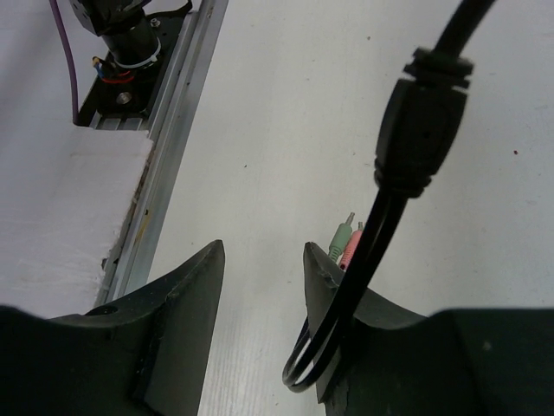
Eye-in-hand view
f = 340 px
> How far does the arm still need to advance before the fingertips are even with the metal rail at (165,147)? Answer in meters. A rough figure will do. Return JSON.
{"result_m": 0.23}
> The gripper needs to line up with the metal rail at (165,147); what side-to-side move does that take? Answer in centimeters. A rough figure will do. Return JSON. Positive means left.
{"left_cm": 13}
